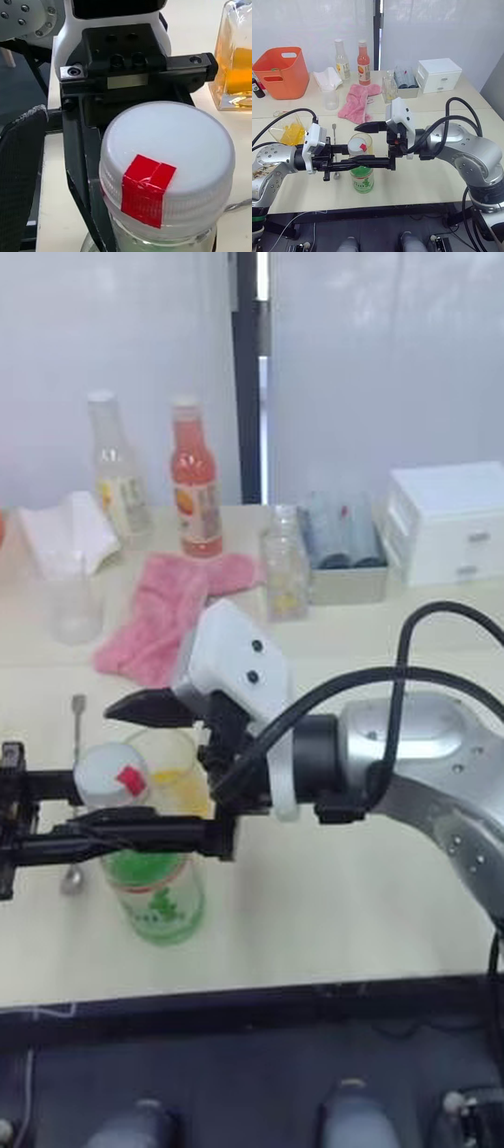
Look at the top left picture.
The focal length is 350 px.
Input: How wide do my fingers need to spread to hold the ridged white cap at column 166, row 165? (Unit: cm) Use a full sentence.
Output: The ridged white cap at column 166, row 165 is roughly 3.3 cm across.
Input: What's the camera depth reading for the ridged white cap at column 166, row 165? (Unit: cm) Use a full sentence.
Output: In this image, the depth of the ridged white cap at column 166, row 165 is roughly 8.1 cm.
